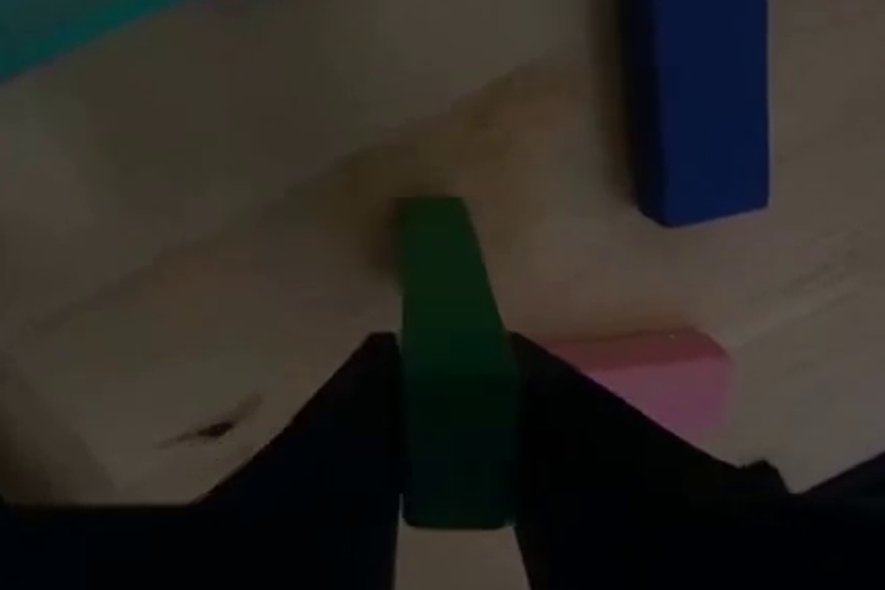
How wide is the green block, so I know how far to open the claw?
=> The green block measures 1.5 cm across.
